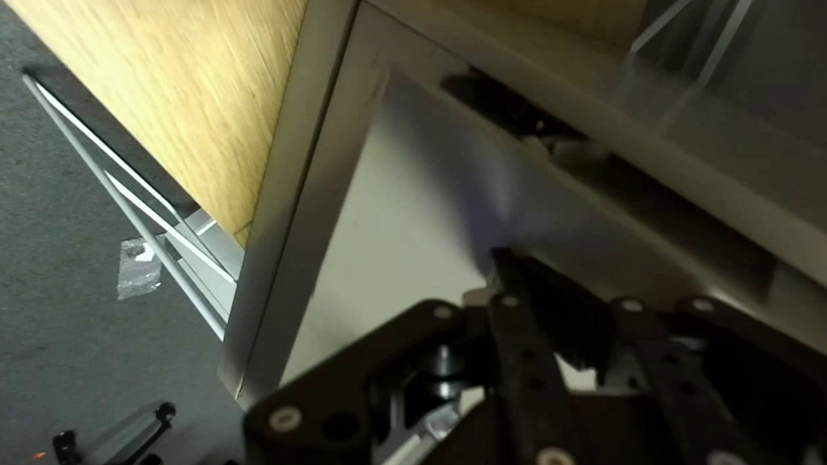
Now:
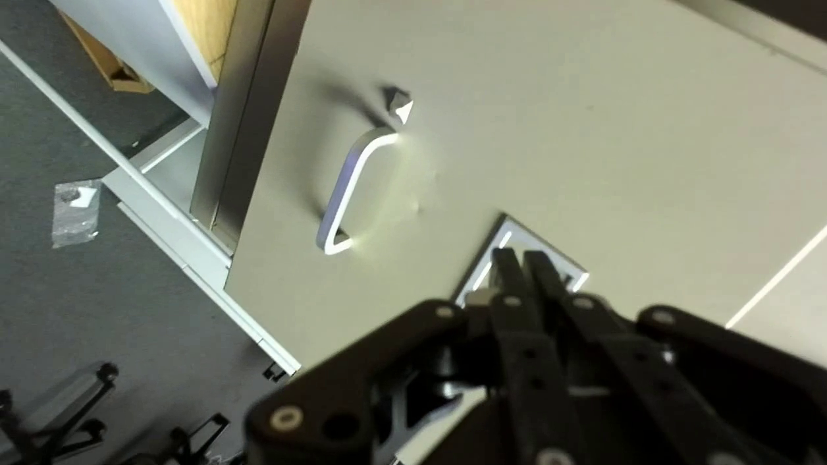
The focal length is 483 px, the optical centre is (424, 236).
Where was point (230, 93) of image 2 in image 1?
[260, 256]
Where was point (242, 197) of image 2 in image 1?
[271, 365]
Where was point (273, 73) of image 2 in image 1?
[306, 248]
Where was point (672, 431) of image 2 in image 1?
on the gripper
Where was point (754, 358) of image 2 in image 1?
on the gripper
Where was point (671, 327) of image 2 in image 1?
on the gripper
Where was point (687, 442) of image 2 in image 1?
on the gripper
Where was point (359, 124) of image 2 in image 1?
hidden
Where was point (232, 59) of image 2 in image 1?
[262, 222]
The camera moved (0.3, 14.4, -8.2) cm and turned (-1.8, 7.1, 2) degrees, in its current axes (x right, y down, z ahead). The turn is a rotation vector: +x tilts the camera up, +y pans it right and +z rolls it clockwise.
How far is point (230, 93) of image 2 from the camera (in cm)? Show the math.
Same point in image 1: (260, 256)
Lens distortion: small
With the camera's turn undone = (260, 256) rotated by (1.8, -7.1, -2) degrees = (191, 249)
Shift in y = 249 − 93 = 156 px
Pixels from centre = 249 − 236 = 13 px
Depth = (focal length × move down − pixels from centre × move ahead) / shift = (483 × 14.4 − 13 × (-8.2)) / 156 = (6955.2 − (-106.6)) / 156 = 7061.8 / 156 = 45.3 cm
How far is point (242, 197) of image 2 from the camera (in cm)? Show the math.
Same point in image 1: (271, 365)
Lens distortion: small
With the camera's turn undone = (271, 365) rotated by (1.8, -7.1, -2) degrees = (208, 361)
Shift in y = 361 − 197 = 164 px
Pixels from centre = 361 − 236 = 125 px
Depth = (focal length × move down − pixels from centre × move ahead) / shift = (483 × 14.4 − 125 × (-8.2)) / 164 = (6955.2 − (-1025)) / 164 = 7980.2 / 164 = 48.7 cm
